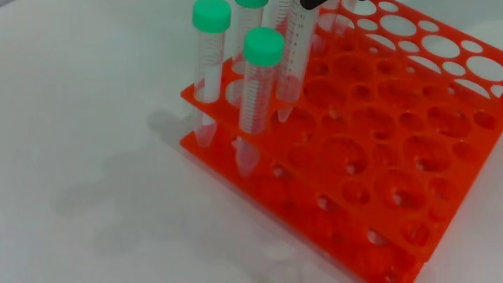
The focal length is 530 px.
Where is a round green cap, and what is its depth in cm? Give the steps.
Position in the image: (211, 9)
Opposite edges: (193, 14), (231, 14)
Apparent size = 231 − 193 = 38 px
Physical size ≈ 1.9 cm
Distance = focal length × physical size ÷ apparent size = 530 × 1.9 ÷ 38 = 26.5 cm
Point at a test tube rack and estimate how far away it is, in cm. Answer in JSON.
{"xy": [405, 107], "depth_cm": 35.7}
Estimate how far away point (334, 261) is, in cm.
30.8
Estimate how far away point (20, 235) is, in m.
0.294
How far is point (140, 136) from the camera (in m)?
0.358
